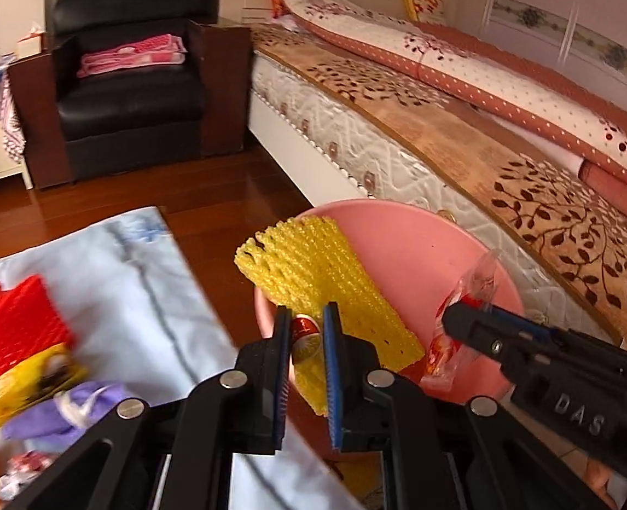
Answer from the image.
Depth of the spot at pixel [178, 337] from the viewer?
That's 22.1 cm.
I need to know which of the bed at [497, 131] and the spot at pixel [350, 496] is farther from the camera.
That would be the bed at [497, 131].
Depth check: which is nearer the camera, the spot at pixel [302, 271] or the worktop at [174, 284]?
The spot at pixel [302, 271] is closer.
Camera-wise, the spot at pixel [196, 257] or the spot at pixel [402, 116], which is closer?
Going with the spot at pixel [402, 116].
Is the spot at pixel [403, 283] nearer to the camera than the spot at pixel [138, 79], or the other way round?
It's the spot at pixel [403, 283].
